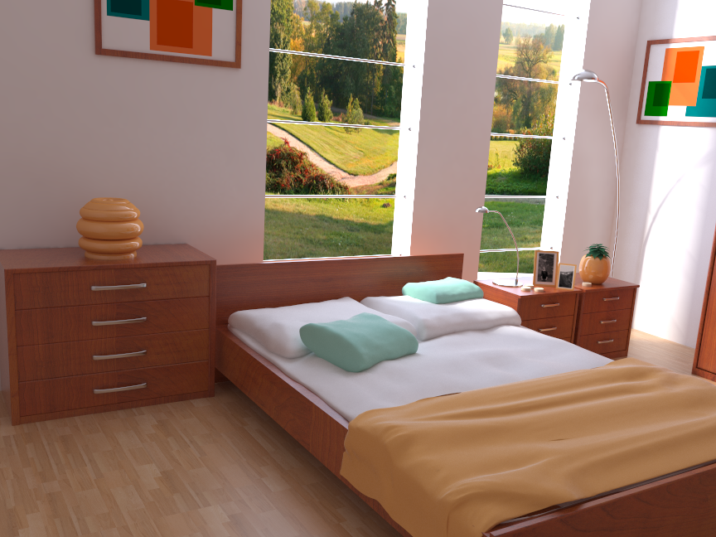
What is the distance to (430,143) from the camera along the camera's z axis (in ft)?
13.4

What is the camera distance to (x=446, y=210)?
4.23m

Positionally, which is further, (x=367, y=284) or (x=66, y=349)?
(x=367, y=284)

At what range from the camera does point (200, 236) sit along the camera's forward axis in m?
3.53

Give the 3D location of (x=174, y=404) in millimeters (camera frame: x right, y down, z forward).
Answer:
(-787, 585, 3158)

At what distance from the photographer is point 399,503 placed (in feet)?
6.74

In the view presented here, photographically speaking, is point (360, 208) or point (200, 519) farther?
point (360, 208)

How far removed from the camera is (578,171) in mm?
4702

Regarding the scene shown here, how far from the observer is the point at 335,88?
5979 mm

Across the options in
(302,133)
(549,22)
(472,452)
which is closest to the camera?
(472,452)

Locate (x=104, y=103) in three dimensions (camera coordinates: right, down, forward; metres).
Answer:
(-1.09, -0.71, 3.20)

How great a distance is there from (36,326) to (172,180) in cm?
93

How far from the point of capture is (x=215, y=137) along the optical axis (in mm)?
3470

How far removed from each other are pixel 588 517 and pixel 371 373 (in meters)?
1.05

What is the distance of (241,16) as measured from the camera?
3411mm

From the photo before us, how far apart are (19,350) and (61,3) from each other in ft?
4.62

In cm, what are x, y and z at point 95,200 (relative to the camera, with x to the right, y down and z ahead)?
(-106, -27, 302)

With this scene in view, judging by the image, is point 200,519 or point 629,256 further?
point 629,256

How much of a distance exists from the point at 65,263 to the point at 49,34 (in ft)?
3.12

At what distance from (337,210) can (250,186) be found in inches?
103

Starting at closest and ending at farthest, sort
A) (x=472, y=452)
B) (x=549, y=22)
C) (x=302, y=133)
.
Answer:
(x=472, y=452)
(x=302, y=133)
(x=549, y=22)

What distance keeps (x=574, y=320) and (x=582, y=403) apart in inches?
59.4

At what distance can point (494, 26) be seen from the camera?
4150 millimetres
